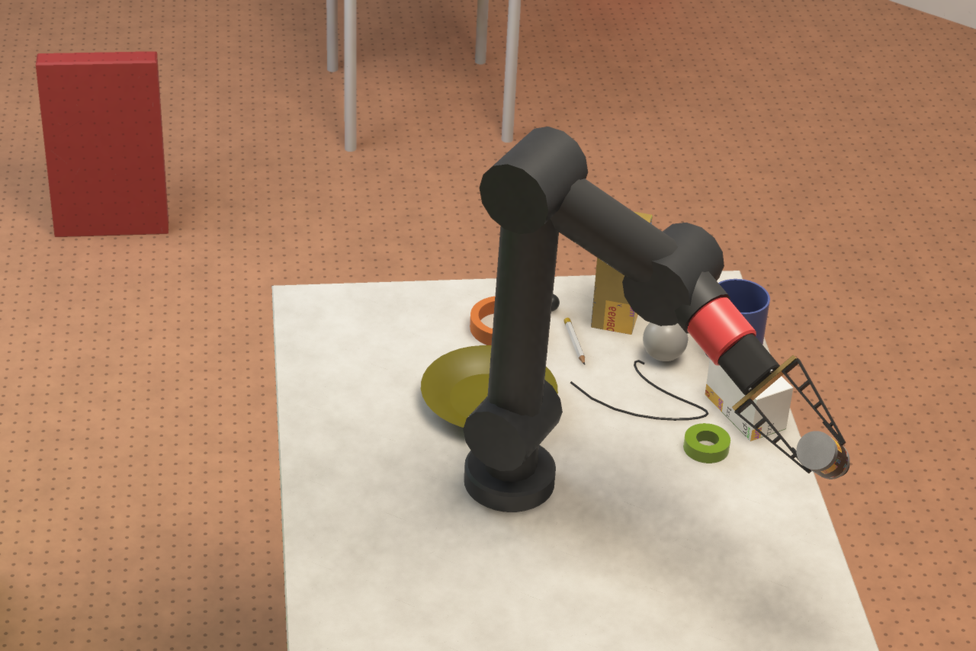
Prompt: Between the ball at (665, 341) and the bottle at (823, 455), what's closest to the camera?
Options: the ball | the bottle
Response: the bottle

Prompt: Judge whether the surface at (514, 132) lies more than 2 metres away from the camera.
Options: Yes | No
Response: Yes

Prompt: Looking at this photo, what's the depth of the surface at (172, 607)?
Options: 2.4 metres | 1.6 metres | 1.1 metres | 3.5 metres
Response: 3.5 metres

